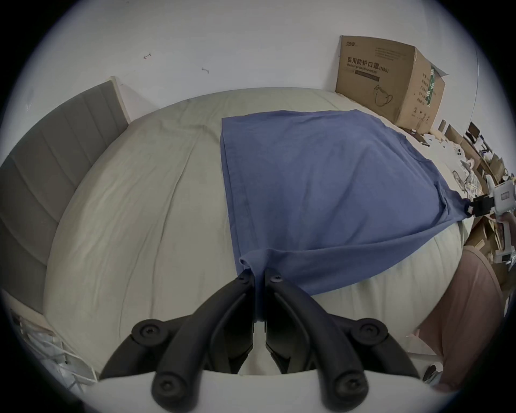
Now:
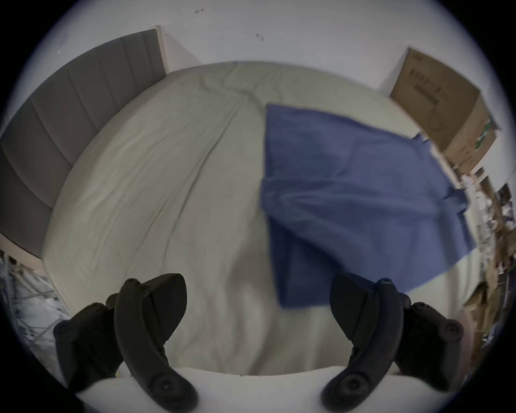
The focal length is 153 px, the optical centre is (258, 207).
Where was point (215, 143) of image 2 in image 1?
[182, 176]
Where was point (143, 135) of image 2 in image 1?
[120, 183]
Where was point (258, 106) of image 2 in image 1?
[212, 136]
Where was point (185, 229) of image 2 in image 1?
[171, 248]
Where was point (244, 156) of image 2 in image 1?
[207, 179]
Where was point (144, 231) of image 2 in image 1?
[138, 259]
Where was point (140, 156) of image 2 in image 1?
[122, 200]
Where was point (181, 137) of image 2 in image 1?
[153, 178]
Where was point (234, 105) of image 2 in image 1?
[191, 140]
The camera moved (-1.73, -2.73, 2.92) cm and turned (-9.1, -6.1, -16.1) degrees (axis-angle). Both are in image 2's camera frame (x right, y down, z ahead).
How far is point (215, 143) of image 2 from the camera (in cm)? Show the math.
Same point in image 1: (182, 176)
Lens distortion: too large to triangulate
Estimated depth ≈ 19.6 cm
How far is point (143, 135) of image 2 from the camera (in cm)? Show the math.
Same point in image 1: (120, 183)
Lens distortion: too large to triangulate
Estimated depth ≈ 21.9 cm
